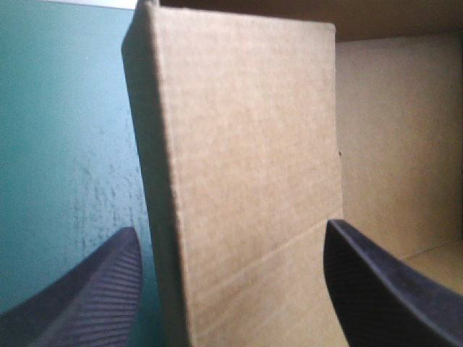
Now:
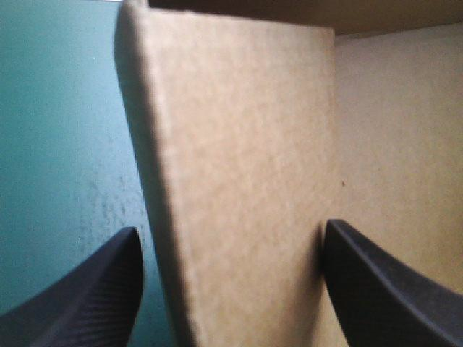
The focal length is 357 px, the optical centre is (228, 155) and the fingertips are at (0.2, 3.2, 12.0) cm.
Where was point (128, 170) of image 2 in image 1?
[118, 158]
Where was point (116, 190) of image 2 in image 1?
[107, 176]
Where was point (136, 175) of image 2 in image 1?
[125, 163]
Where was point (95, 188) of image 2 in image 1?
[87, 174]
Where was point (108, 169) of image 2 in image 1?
[99, 157]
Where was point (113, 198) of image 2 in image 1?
[104, 183]
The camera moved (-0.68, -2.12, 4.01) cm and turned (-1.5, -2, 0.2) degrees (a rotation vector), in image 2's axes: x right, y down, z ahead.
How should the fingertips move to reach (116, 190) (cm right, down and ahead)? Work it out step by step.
In image 1: (107, 176)
Lens distortion: small
Without the rotation = (107, 176) rotated by (1.5, 2, -0.2) degrees = (121, 167)
Parallax in y = 167 - 190 = -23 px
Pixels from centre = 167 - 155 = 12 px
Depth = (focal length · move down - pixels from centre · move ahead) / parallax = (357 · (-2.12) - 12 · 4.01) / (-23) = (-756.84 - 48.12) / (-23) = -804.96 / (-23) = 35.0 cm
Right of the camera = (x - centre x) · depth / focal length = (116 - 228) · 35.0 / 357 = -11.0 cm
Down from the camera = (y - centre y) · depth / focal length = (190 - 155) · 35.0 / 357 = 3.4 cm
Offset = (right, down, depth) - fingertips = (-11.0, 3.4, 35.0) - (0.2, 3.2, 12.0) = (-11.2, 0.2, 23.0) cm
Between the fingers? no
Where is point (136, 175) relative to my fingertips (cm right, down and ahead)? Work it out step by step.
In image 1: (125, 163)
Lens distortion: small
Without the rotation = (125, 163) rotated by (1.5, 2, -0.2) degrees = (138, 154)
Parallax in y = 154 - 175 = -21 px
Pixels from centre = 154 - 155 = -1 px
Depth = (focal length · move down - pixels from centre · move ahead) / parallax = (357 · (-2.12) - (-1) · 4.01) / (-21) = (-756.84 - (-4.01)) / (-21) = -752.83 / (-21) = 35.8 cm
Right of the camera = (x - centre x) · depth / focal length = (136 - 228) · 35.8 / 357 = -9.2 cm
Down from the camera = (y - centre y) · depth / focal length = (175 - 155) · 35.8 / 357 = 2.0 cm
Offset = (right, down, depth) - fingertips = (-9.2, 2.0, 35.8) - (0.2, 3.2, 12.0) = (-9.4, -1.2, 23.8) cm
Between the fingers? no
